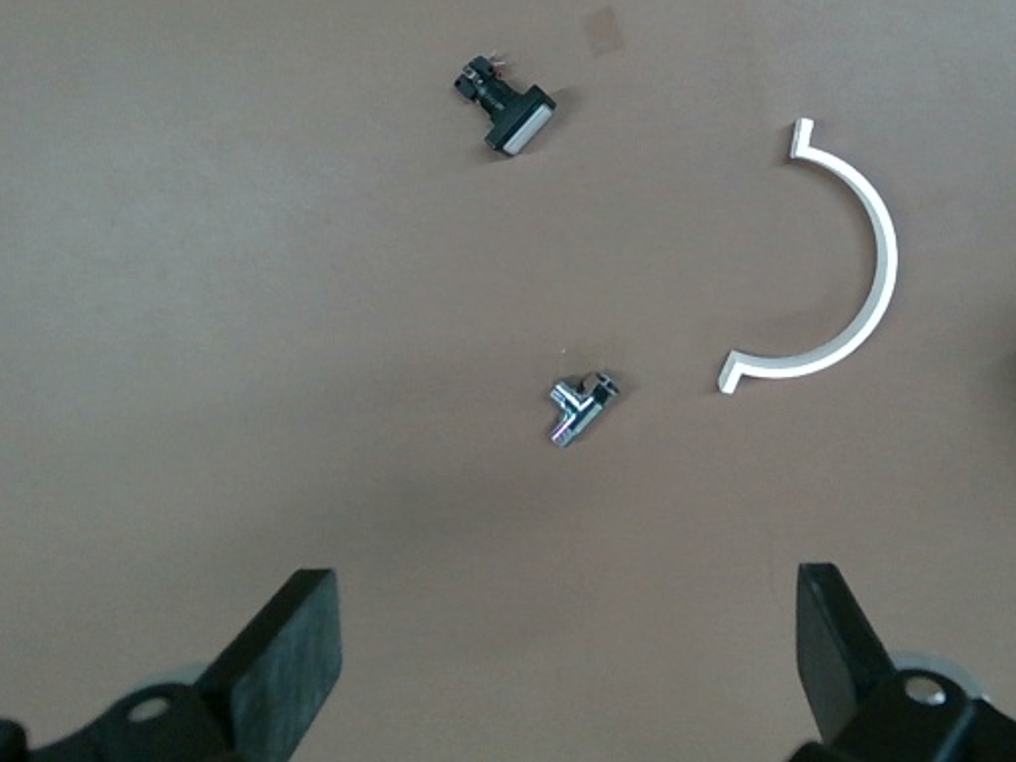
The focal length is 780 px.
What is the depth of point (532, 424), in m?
0.565
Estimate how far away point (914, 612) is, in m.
0.576
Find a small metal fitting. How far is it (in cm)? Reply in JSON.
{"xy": [586, 396], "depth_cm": 54.9}
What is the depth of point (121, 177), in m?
0.550
